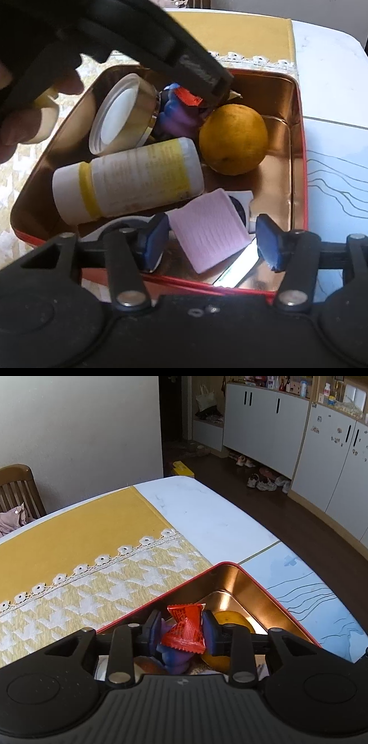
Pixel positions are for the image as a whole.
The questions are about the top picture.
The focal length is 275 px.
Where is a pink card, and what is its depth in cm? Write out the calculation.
Location: (209, 234)
Opposite edges: (192, 200), (225, 258)
Size in pixels = sqrt((225 - 192)^2 + (258 - 200)^2) = 67 px
Physical size: about 4.3 cm
Depth = focal length * physical size / size in pixels = 275 * 4.3 / 67 = 17.6 cm
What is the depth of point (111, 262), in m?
0.072
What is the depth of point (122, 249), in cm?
8.0
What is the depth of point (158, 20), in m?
0.082
